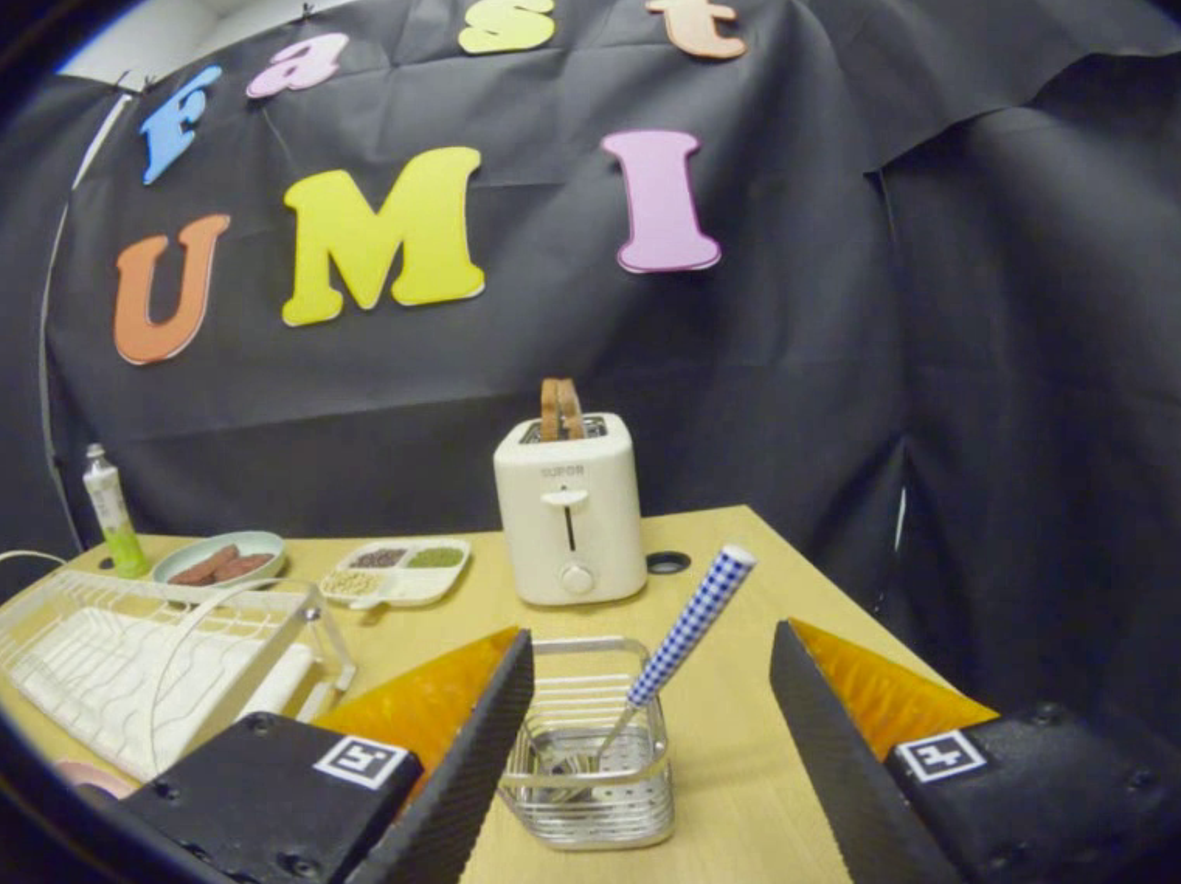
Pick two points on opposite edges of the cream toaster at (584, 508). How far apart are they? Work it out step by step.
True span ≈ 12.1 cm
Edges: (501, 518), (638, 503)
Span in pixels = √((638 − 501)² + (518 − 503)²) = 138 px
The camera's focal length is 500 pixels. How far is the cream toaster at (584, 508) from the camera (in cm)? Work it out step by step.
Depth = focal length × true span / span in pixels = 500 × 12.1 / 138 = 43.8 cm
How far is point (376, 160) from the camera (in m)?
0.610
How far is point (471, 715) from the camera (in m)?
0.090
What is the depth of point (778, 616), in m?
0.386
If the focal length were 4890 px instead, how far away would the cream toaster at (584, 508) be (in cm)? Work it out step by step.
Depth = focal length × true span / span in pixels = 4890 × 12.1 / 138 = 428.8 cm
